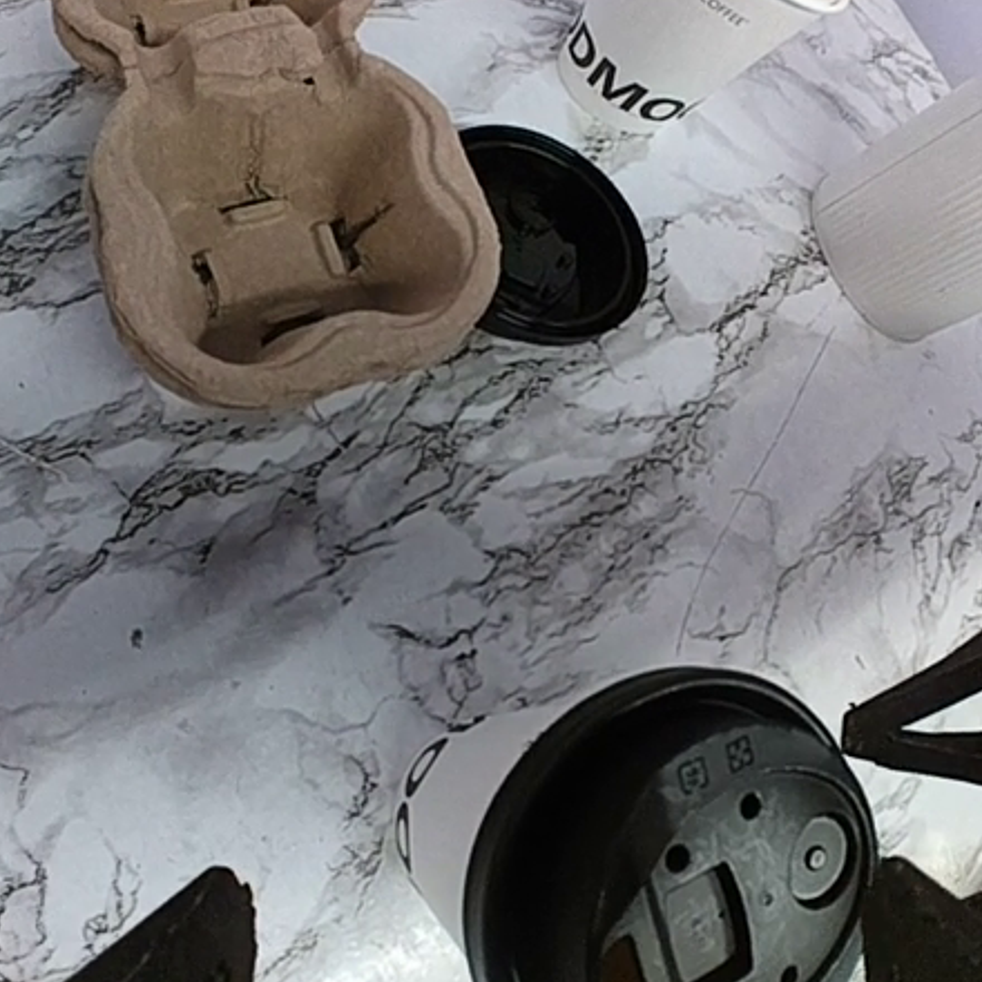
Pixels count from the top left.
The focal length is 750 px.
Holding the brown pulp cup carrier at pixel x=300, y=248 still, which way must the gripper be shifted, left or right as the camera sees it, to end up at the brown pulp cup carrier? Left.
A hand reaching in from which edge of the photo is less likely to knock the brown pulp cup carrier, left or right? Right.
